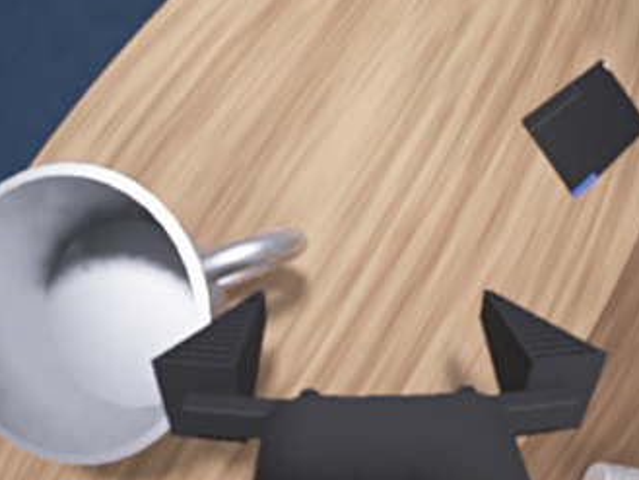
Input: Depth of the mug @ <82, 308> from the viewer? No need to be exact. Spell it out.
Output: Two hundred seven millimetres.
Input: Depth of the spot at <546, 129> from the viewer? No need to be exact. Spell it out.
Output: Two hundred forty-nine millimetres.
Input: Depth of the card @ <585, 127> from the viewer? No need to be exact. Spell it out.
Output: Two hundred fifty-three millimetres.
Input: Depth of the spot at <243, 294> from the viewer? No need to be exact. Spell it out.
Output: Two hundred twenty millimetres.
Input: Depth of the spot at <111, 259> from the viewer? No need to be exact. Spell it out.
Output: Two hundred eleven millimetres.
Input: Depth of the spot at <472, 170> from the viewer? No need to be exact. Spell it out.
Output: Two hundred forty-one millimetres.
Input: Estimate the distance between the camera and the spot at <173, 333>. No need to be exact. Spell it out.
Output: Two hundred ten millimetres.
